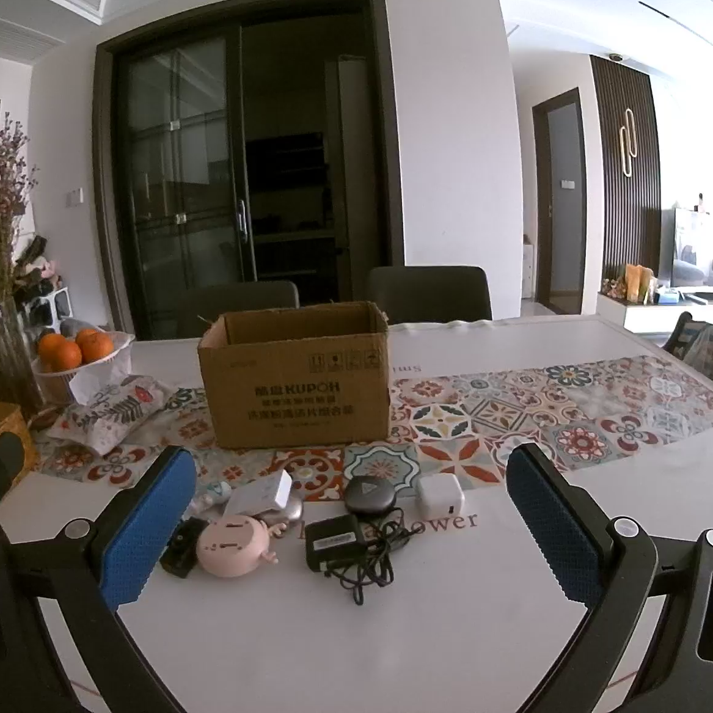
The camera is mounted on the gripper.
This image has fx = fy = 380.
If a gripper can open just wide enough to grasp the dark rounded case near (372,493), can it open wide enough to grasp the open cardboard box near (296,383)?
no

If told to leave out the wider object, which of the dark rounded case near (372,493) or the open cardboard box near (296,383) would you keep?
the dark rounded case

